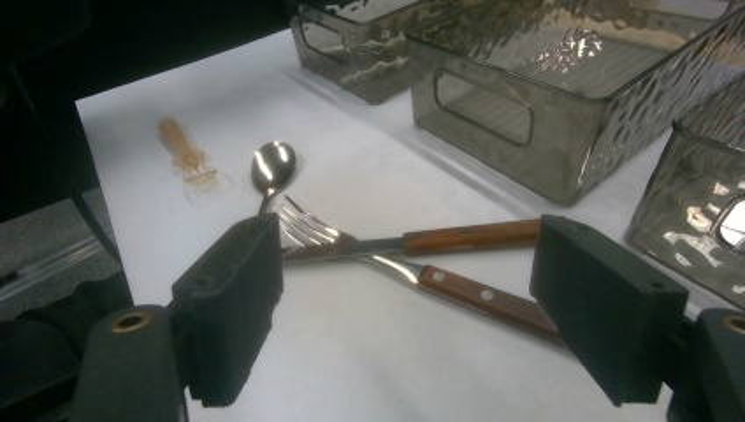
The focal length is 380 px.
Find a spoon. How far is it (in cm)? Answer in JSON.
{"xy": [271, 166], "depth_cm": 29.8}
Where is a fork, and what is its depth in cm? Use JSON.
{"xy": [329, 232], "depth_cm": 25.1}
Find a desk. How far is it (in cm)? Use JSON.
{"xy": [352, 176], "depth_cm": 29.2}
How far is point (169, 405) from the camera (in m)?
0.048
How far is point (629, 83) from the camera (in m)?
0.198
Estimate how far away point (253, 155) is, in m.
0.329
